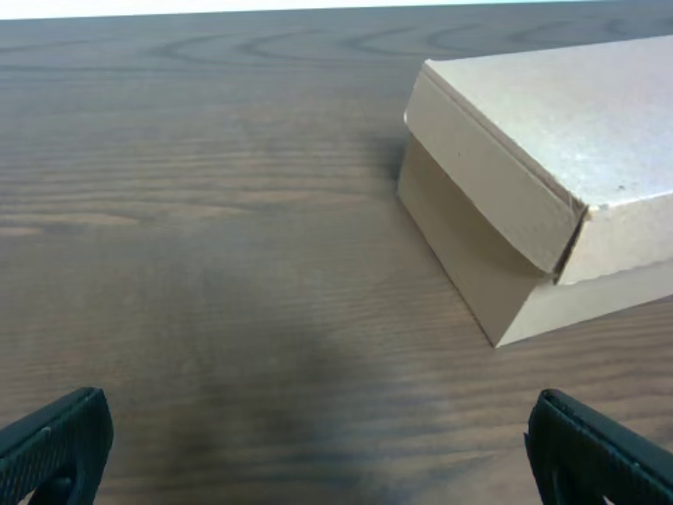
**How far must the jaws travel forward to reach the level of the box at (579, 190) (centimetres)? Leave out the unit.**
10

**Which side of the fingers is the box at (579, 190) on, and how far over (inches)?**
4 right

